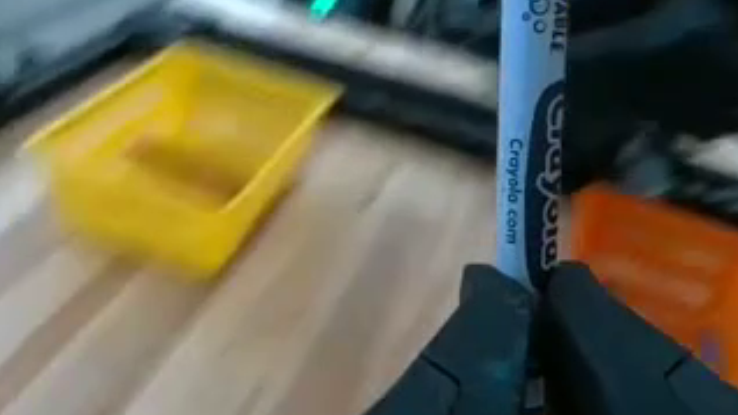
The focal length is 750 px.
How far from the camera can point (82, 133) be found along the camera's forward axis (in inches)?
16.97

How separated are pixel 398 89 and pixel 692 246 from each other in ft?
0.91

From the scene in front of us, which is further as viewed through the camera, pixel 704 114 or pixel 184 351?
pixel 184 351

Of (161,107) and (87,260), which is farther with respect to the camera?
(161,107)

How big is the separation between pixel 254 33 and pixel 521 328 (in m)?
0.60

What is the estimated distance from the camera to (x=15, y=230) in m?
0.43

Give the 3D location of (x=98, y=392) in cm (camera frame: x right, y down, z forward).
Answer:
(-11.5, 8.0, 34.6)

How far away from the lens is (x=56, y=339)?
0.37 m

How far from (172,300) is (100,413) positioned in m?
0.07

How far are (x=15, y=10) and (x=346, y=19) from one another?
4.874 feet

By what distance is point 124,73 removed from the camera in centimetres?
59.0

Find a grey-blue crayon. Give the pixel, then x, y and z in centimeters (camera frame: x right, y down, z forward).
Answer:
(527, 26), at (1.9, -2.2, 8.9)

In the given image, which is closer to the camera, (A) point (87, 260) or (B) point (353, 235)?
(A) point (87, 260)

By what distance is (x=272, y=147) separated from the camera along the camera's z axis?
509 mm

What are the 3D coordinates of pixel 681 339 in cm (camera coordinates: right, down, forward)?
(18.4, 7.8, 42.8)

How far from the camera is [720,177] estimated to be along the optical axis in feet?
1.84

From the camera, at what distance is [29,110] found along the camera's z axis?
516mm

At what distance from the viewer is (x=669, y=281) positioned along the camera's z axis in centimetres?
44.6
